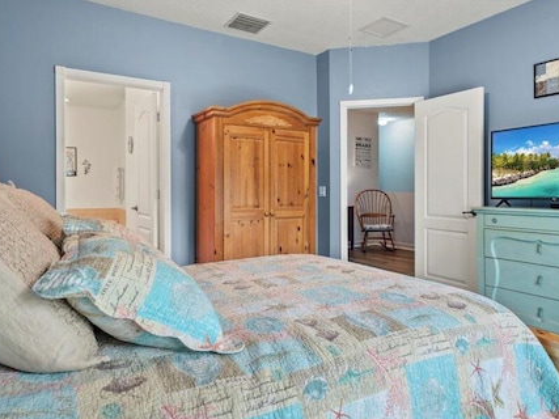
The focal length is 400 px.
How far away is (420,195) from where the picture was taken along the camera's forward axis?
13.1 ft

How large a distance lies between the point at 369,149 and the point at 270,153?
4564mm

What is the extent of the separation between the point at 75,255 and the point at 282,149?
2.85 meters

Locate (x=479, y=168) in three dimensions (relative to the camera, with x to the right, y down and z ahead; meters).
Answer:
(1.80, -0.37, 3.46)

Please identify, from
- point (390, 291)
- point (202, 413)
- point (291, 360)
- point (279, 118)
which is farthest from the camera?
point (279, 118)

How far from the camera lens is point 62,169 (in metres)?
3.25

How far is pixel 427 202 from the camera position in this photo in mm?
3944

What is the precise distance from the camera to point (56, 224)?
1.64m

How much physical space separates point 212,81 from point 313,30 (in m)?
1.10

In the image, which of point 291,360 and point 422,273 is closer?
point 291,360

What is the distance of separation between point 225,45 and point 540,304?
352 centimetres

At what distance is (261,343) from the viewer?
3.48ft

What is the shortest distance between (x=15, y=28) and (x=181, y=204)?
184 cm

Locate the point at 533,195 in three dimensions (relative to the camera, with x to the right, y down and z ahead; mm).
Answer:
(1939, -105, 2922)

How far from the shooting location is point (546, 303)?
2638 millimetres

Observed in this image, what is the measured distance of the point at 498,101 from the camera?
3447 millimetres

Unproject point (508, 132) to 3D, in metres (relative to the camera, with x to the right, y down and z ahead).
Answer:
(1.84, -0.61, 3.06)

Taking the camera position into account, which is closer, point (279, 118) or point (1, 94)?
point (1, 94)

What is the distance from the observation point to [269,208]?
3.66 meters

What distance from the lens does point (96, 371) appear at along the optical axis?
912 millimetres

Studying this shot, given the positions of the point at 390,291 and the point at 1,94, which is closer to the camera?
the point at 390,291

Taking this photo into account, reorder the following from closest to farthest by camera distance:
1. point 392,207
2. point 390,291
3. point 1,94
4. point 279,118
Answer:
point 390,291, point 1,94, point 279,118, point 392,207

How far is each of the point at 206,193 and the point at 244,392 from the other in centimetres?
280
